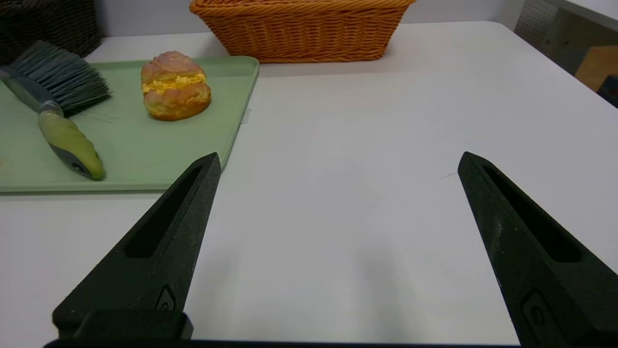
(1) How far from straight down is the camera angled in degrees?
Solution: Approximately 48°
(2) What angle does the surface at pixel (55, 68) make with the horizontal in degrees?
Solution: Approximately 12°
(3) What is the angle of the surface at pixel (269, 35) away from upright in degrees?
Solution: Approximately 25°
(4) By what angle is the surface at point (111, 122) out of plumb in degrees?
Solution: Approximately 90°
